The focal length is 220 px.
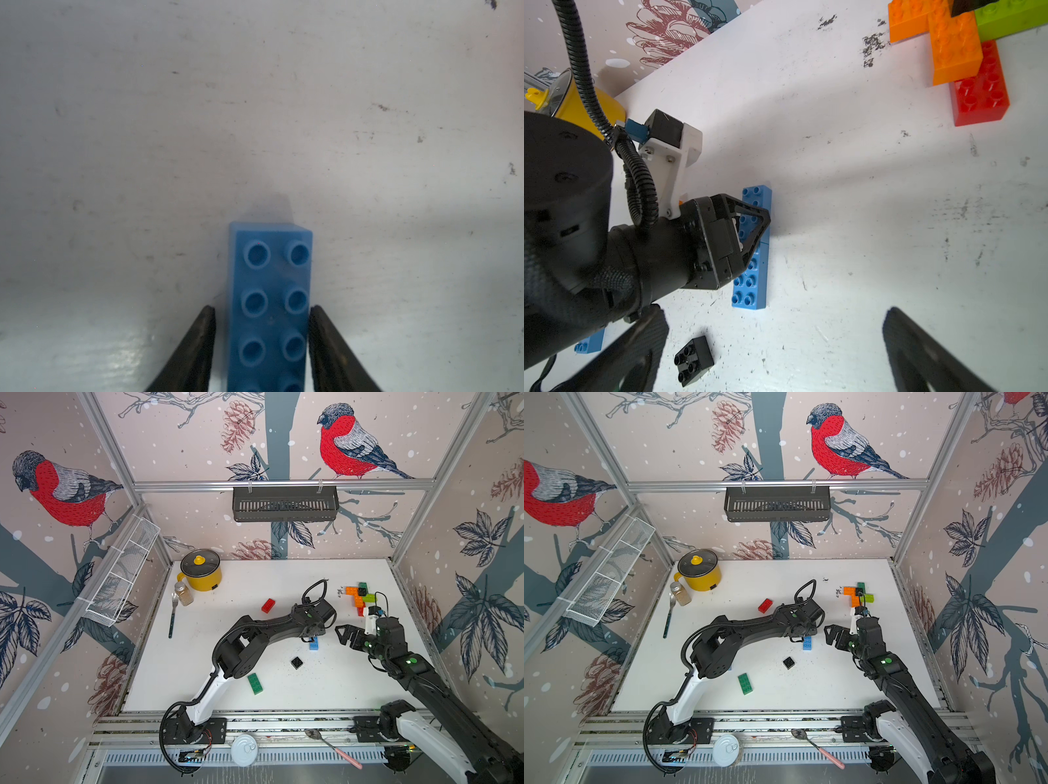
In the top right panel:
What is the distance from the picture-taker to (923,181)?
208 mm

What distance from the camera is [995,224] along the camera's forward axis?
17.8 cm

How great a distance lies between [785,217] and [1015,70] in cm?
24.4

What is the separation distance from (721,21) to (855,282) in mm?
554

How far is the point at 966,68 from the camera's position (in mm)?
190

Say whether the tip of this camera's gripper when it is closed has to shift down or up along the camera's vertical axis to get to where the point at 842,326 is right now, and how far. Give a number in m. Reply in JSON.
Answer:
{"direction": "down", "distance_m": 0.060}

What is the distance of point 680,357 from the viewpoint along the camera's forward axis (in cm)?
23.9

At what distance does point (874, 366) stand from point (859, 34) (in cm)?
34.2

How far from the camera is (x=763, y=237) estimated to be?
250 mm

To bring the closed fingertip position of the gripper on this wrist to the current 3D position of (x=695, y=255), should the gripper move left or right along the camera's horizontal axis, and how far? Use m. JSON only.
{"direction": "left", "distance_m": 0.066}

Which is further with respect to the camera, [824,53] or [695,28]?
[695,28]

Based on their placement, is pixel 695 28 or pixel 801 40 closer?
pixel 801 40

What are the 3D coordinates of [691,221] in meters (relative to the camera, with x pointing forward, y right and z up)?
(0.168, -0.074, -0.018)

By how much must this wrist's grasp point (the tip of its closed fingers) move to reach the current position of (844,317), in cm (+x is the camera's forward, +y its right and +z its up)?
(10.8, 5.7, -5.3)

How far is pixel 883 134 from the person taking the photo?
0.24 meters

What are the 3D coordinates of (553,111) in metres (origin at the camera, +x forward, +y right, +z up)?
(0.414, -0.467, 0.158)

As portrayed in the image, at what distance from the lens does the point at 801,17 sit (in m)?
0.35

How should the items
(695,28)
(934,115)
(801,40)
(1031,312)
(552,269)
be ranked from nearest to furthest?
(552,269)
(1031,312)
(934,115)
(801,40)
(695,28)

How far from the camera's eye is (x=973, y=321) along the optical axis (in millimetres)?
168

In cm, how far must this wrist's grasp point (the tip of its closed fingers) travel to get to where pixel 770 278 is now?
15.4

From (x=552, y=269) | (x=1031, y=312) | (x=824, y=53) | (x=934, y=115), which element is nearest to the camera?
(x=552, y=269)

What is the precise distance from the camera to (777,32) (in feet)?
1.20

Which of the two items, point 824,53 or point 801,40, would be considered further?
point 801,40

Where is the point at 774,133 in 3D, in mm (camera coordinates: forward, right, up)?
(305, -18, 81)

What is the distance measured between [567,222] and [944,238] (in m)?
0.24

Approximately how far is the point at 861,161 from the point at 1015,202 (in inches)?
4.72

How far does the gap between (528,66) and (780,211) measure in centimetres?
83.5
